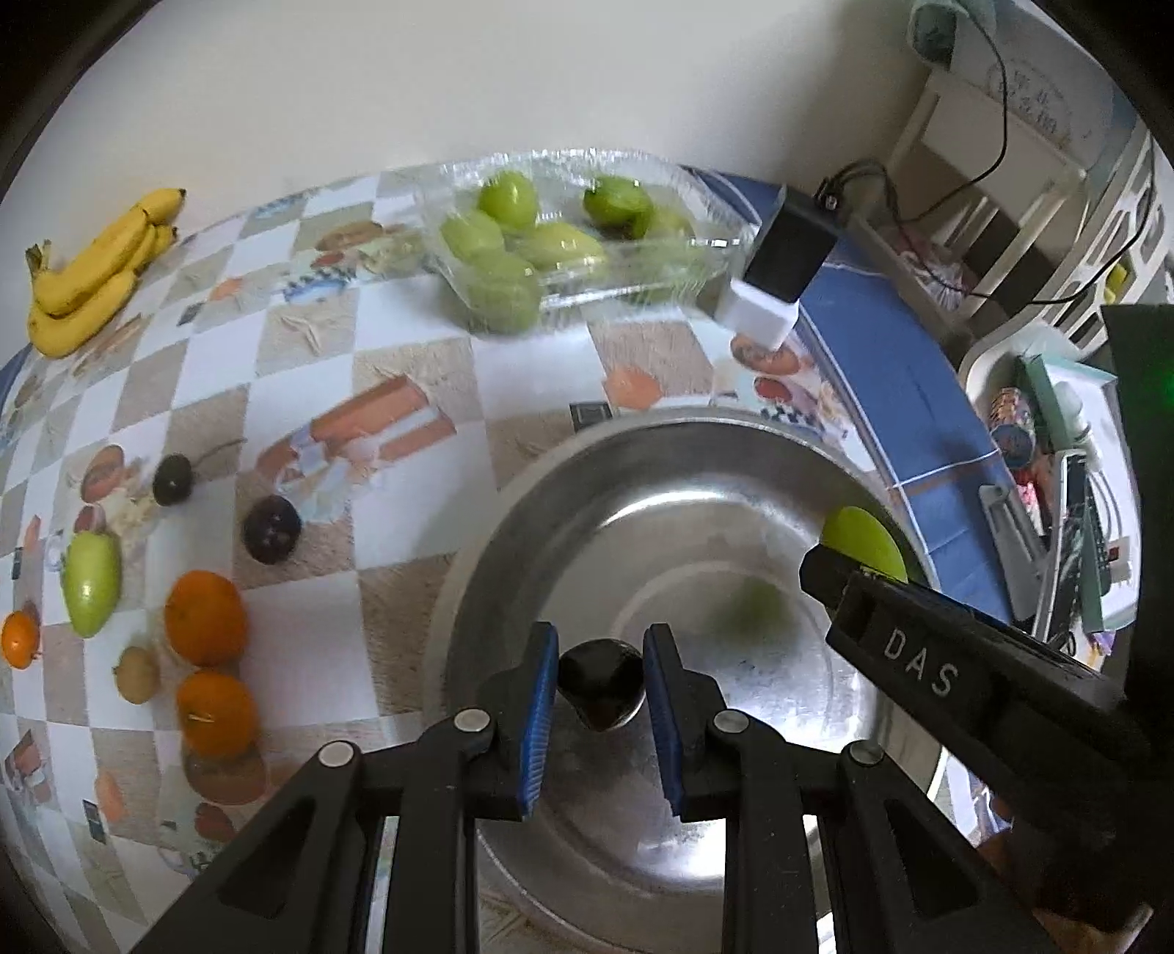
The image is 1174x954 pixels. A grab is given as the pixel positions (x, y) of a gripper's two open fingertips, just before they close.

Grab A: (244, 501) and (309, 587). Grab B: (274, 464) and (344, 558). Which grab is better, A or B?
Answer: A

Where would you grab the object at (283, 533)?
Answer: [[224, 537], [341, 536]]

